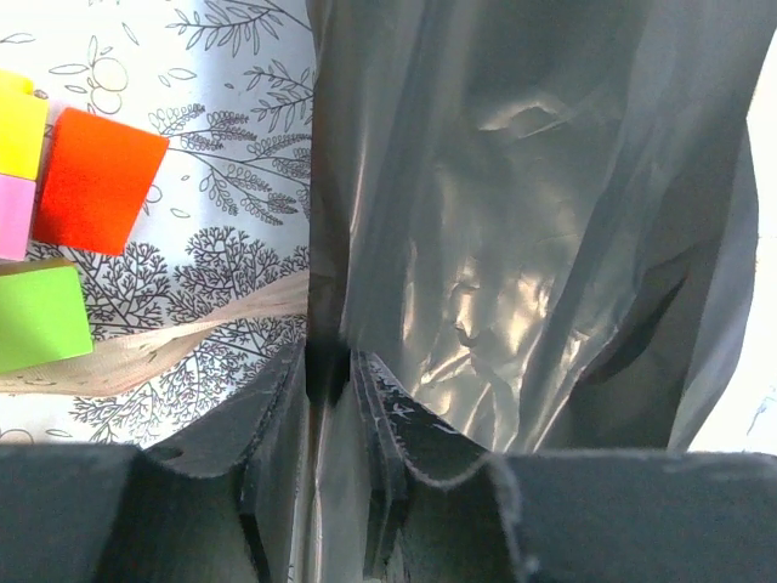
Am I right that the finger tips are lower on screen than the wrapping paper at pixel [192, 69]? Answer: Yes.
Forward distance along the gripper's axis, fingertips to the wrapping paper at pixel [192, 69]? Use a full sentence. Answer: Along where the gripper points, the separation between its tips and the wrapping paper at pixel [192, 69] is 8.4 centimetres.
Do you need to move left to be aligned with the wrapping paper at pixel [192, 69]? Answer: Yes
